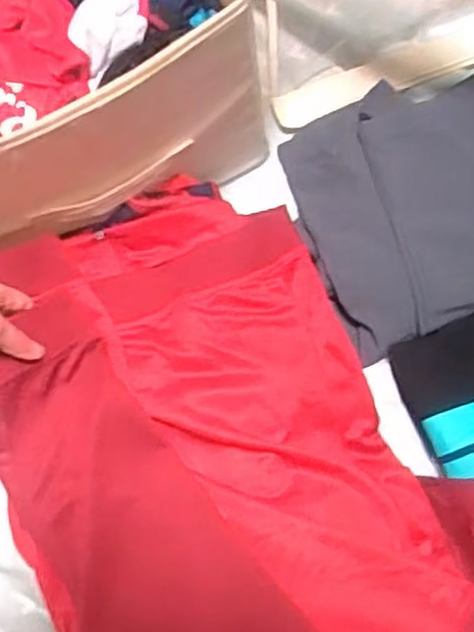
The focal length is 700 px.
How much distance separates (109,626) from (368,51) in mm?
606

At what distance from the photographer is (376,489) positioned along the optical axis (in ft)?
1.973

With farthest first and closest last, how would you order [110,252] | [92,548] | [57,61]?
[57,61] > [110,252] > [92,548]

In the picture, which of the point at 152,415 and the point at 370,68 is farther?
the point at 370,68

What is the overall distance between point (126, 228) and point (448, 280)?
30.2 cm

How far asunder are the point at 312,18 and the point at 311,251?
254 millimetres

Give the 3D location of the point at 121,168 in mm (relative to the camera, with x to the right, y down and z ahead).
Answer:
(-92, -118, 567)

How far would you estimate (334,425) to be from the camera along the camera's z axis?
0.619m

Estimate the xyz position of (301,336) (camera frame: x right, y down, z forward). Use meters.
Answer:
(0.058, 0.019, 0.627)

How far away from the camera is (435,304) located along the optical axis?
0.649 m

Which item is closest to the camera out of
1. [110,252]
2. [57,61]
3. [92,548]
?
[92,548]

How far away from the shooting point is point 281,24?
731 millimetres

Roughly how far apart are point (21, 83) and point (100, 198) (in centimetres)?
20.5

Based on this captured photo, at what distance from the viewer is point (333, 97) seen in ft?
2.360

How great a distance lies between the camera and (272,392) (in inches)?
23.63

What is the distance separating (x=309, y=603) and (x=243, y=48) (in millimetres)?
428

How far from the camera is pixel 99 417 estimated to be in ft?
1.933

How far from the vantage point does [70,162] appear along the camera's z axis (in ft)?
1.738

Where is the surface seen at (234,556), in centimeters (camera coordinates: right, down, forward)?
(-0.2, 19.2, 55.0)

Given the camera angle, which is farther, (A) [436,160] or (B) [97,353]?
(A) [436,160]

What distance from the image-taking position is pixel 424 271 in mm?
654

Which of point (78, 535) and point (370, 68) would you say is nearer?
point (78, 535)

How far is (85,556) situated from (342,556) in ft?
0.690
